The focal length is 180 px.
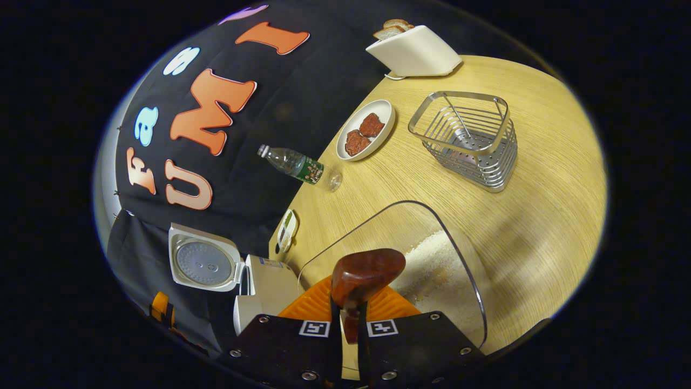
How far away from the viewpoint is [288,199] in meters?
0.804

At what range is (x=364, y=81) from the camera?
0.535 meters

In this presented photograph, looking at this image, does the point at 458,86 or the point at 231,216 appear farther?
the point at 231,216

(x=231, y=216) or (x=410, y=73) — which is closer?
(x=410, y=73)

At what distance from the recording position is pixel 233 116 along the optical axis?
48.5 centimetres

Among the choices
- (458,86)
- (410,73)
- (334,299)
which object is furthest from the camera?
(410,73)

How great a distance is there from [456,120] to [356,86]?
510 millimetres

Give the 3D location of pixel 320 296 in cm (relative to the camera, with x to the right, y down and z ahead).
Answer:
(-1.6, 7.1, 9.5)

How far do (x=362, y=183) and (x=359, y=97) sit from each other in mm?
469

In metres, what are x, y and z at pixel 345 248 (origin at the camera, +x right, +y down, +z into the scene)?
(-0.001, 0.110, 0.324)

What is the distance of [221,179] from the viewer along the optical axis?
62.6 centimetres

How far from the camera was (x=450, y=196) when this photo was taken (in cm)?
19.9

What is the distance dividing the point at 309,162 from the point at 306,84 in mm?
409

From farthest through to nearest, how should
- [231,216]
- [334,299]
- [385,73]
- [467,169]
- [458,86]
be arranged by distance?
[231,216] > [385,73] > [458,86] > [467,169] > [334,299]

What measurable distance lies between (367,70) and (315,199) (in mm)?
607

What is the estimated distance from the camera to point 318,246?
0.414 meters

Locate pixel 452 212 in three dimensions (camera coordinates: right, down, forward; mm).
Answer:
(134, 19, 190)

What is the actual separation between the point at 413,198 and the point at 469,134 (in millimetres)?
144

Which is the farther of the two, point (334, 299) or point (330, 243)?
point (330, 243)

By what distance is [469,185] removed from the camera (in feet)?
0.589

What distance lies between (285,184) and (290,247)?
0.333 m

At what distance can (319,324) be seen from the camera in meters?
0.060

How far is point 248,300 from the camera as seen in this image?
20.4cm
